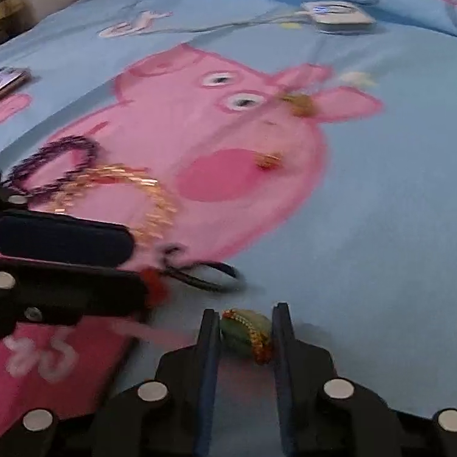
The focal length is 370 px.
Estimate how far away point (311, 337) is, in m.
0.126
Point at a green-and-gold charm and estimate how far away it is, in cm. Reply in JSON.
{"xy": [248, 334], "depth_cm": 12.2}
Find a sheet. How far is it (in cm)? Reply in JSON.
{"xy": [425, 240], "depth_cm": 15.0}
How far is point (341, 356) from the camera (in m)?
0.120
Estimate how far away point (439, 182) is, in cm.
17.4
